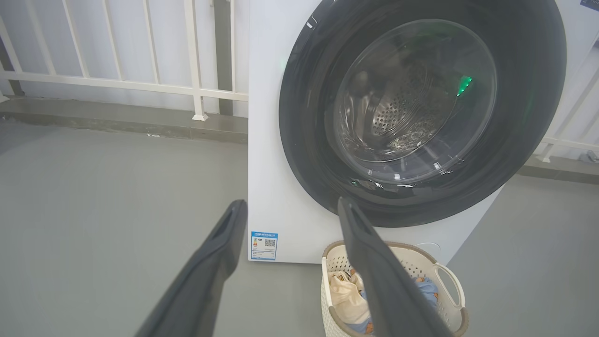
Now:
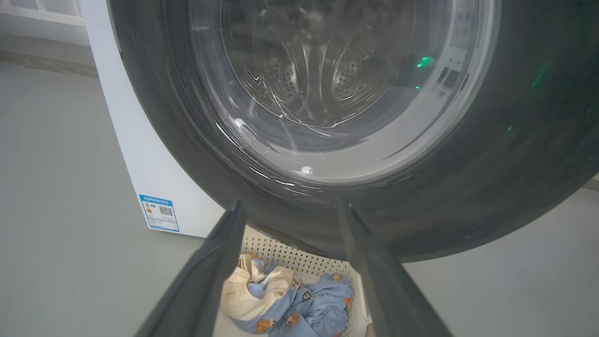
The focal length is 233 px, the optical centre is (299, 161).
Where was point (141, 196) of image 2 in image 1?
[252, 233]
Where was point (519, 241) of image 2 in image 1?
[538, 235]
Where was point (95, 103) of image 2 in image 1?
[148, 155]
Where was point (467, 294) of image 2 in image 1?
[511, 283]
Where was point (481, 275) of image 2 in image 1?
[517, 267]
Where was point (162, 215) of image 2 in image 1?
[265, 247]
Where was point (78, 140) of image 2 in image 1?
[149, 191]
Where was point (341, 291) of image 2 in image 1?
[431, 288]
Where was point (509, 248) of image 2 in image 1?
[532, 242]
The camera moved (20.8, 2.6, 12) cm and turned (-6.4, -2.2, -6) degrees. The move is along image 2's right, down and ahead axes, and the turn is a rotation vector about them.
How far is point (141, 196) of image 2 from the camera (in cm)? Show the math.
Same point in image 1: (252, 233)
Lens distortion: small
Corrected for the turn = (252, 233) rotated by (6.4, 2.2, 6) degrees = (257, 200)
Shift in x = 257 - 141 = 116 px
Pixels from centre = 257 - 299 = -42 px
Depth = (focal length * move right - pixels from centre * move ahead) / shift = (233 * 20.8 - (-42) * 12) / 116 = (4846.4 - (-504)) / 116 = 5350.4 / 116 = 46.1 cm
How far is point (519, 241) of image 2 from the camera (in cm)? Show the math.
Same point in image 1: (538, 235)
Lens distortion: too large to triangulate
Estimated depth ~ 75.1 cm
